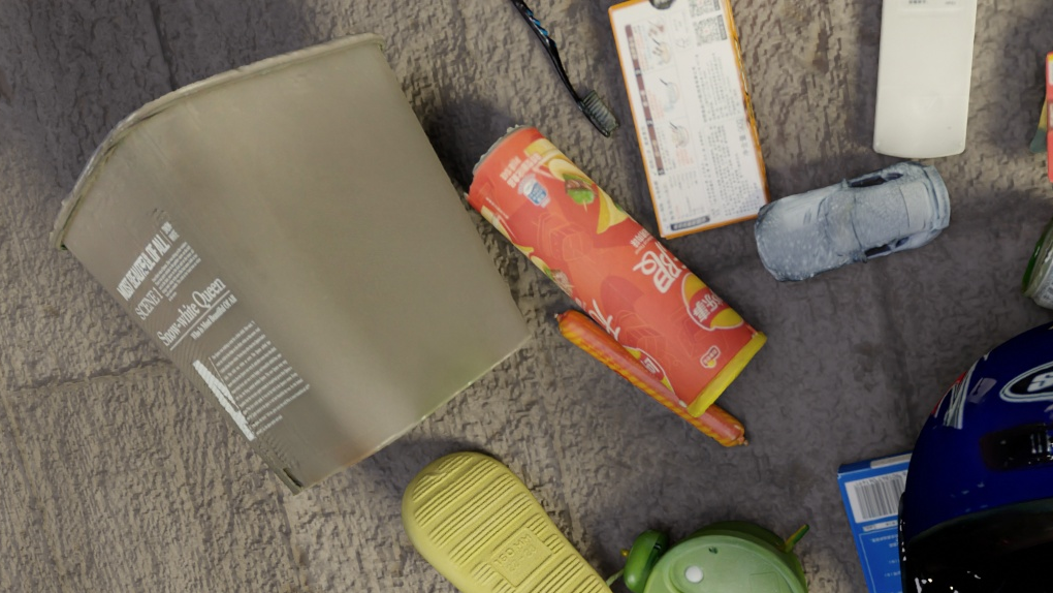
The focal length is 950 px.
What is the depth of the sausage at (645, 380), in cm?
66.3
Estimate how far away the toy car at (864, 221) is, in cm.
59.3
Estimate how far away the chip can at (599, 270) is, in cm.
62.9
